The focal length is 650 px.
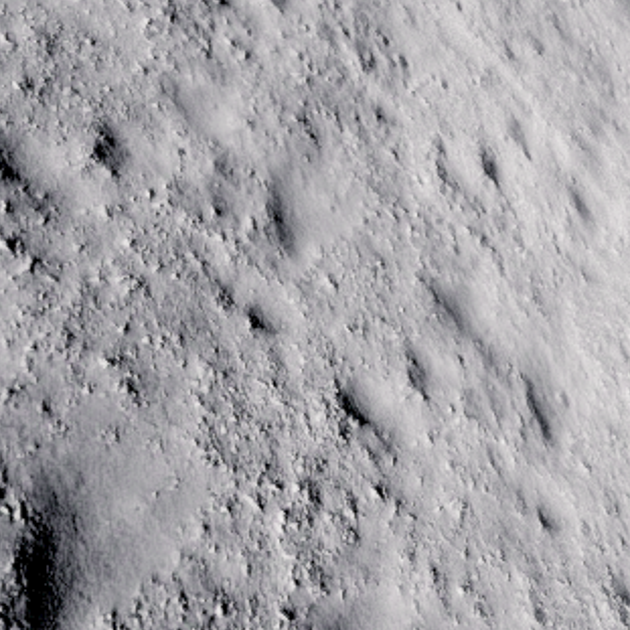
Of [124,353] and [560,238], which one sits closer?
[124,353]

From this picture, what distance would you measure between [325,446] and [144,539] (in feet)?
6.15

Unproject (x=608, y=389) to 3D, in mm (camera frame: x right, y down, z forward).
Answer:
(4261, 1069, 9086)

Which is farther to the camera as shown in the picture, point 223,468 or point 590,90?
point 590,90

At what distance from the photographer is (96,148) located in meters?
6.69

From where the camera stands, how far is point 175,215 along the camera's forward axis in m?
6.86

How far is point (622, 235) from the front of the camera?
10749 millimetres

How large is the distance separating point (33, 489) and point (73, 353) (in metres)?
1.10

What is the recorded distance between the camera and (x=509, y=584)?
7.05 m

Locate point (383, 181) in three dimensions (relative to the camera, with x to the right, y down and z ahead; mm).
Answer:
(963, -1849, 8680)

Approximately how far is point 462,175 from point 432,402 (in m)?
3.83

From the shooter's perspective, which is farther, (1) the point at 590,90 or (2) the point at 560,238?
(1) the point at 590,90

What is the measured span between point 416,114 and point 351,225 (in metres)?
2.77

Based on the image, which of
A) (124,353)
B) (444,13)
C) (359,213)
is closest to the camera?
(124,353)

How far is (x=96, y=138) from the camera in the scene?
6731 mm

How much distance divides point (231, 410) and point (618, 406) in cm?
582

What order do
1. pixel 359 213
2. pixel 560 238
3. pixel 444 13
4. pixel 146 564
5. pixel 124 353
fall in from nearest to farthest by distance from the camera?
pixel 146 564, pixel 124 353, pixel 359 213, pixel 560 238, pixel 444 13

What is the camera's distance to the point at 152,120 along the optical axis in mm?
7201

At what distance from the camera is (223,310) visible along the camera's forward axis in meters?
6.70

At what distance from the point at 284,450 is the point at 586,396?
4.73m

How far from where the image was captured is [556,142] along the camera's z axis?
11.1 m

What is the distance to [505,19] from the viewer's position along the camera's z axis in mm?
12073

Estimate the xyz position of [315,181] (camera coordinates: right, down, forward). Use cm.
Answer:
(2, -170, 804)
